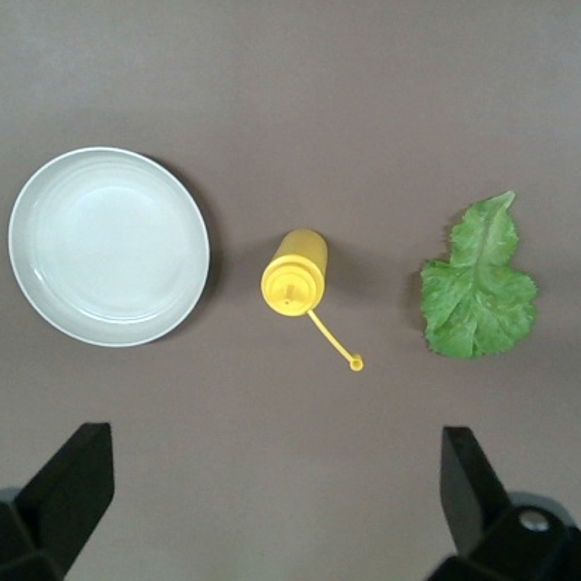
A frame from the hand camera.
Prompt: what move in the camera's directions, left/right, up/down and forward/back, gets the yellow squeeze bottle seen at column 294, row 276 to where the plate seen at column 107, row 229 is? No need to be exact.
Response: left by 193 millimetres, up by 36 millimetres and forward by 148 millimetres

Prompt: is the plate seen at column 107, row 229 narrow enough for a gripper opening of 370 millimetres? Write 1 for yes and 0 for no.
Response: 1

Prompt: Horizontally, relative to the leaf, is the yellow squeeze bottle left or right in the picture?
Response: left

